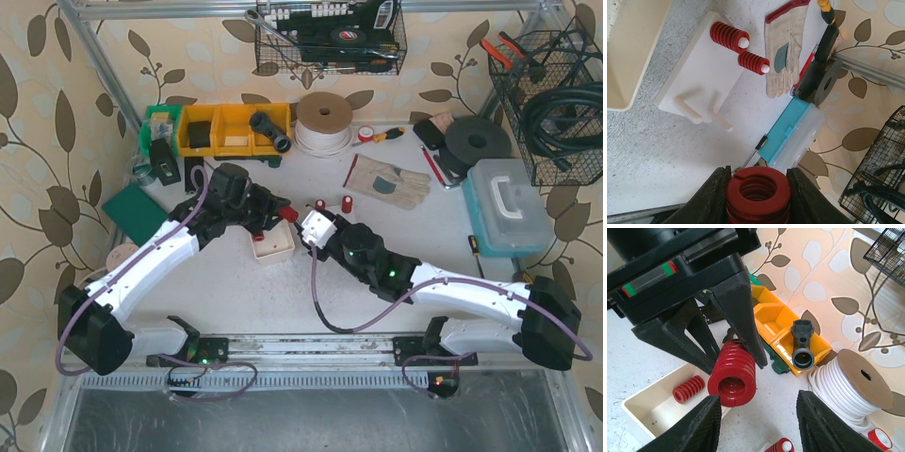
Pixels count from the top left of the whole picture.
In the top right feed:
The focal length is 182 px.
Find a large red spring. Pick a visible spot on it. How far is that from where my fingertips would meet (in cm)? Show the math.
Where the fingertips would meet: at (760, 178), depth ≈ 9.5 cm
Large red spring: at (756, 191), depth ≈ 9.2 cm
Ahead = object depth − fingertip depth = 9.2 − 9.5 = -0.3 cm
Right of the fingertips ≈ -0.2 cm
Down from the fingertips ≈ 0.6 cm
Straight-line distance = √(ahead² + right² + down²) = √((-0.3)² + (-0.2)² + 0.6²) = 0.7 cm
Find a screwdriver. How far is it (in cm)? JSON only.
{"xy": [755, 150], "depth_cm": 65.8}
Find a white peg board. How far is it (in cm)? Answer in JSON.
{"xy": [695, 70], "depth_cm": 27.4}
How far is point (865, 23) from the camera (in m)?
0.59
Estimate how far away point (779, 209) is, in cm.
7.2
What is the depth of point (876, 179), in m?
0.54
